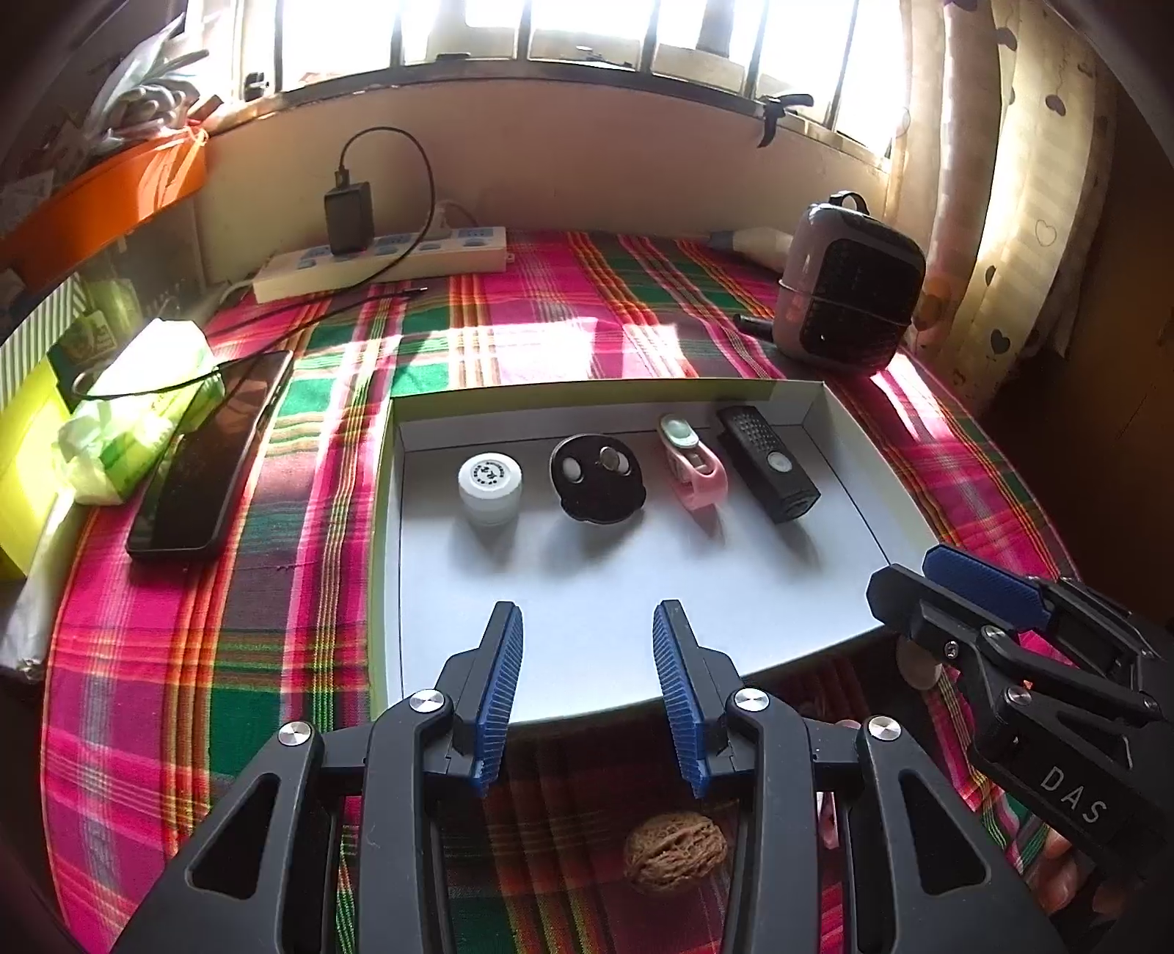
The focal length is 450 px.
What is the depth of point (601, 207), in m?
0.46
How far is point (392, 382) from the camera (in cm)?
25.2
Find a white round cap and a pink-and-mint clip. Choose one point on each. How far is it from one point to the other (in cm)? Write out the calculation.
White round cap: pixel (486, 478), depth ≈ 18.5 cm
Pink-and-mint clip: pixel (698, 475), depth ≈ 19.8 cm
Offset in the image plane ≈ 9.1 cm
Depth offset = 19.8 − 18.5 = 1.3 cm
Straight-line distance = √(offset in the image plane² + depth offset²) = √(9.1² + 1.3²) = 9.2 cm
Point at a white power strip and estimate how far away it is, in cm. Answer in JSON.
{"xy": [470, 249], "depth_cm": 35.1}
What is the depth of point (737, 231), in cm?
46.8
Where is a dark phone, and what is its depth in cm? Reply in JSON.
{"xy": [202, 485], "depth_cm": 18.1}
